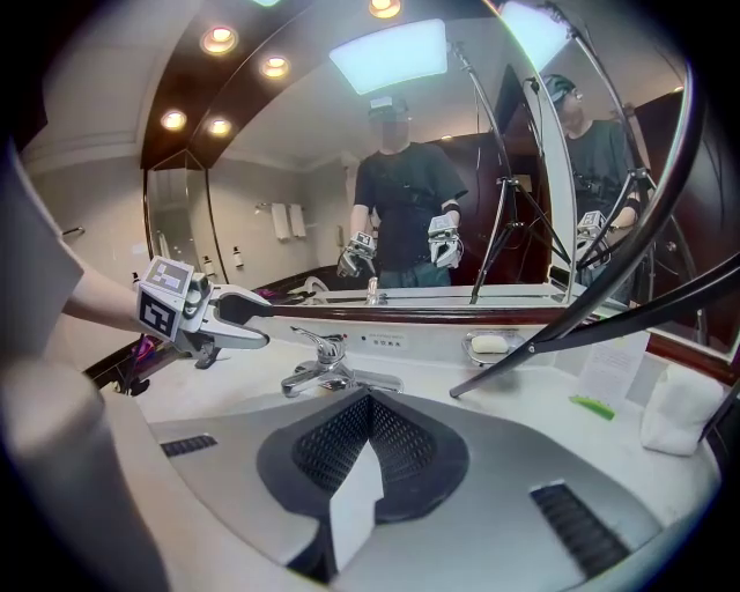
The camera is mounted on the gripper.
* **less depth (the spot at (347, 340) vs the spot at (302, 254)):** spot at (347, 340)
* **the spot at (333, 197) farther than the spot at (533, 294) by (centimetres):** 124.7
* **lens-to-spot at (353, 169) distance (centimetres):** 168.5
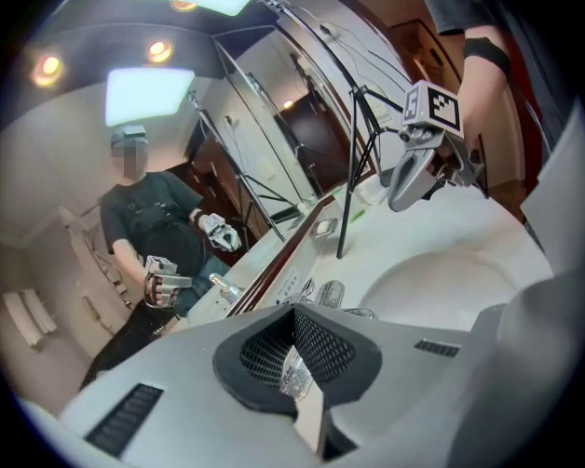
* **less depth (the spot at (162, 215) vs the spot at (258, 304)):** spot at (258, 304)
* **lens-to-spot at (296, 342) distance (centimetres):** 9.5
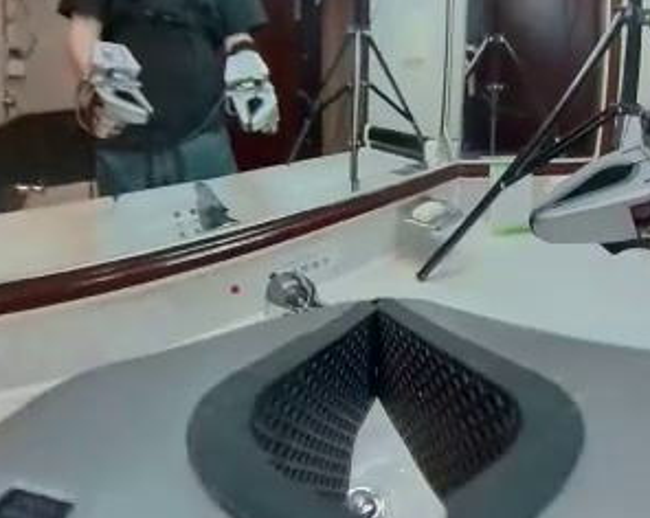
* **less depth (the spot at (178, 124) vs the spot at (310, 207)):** spot at (310, 207)
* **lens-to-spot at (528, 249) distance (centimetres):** 56.6
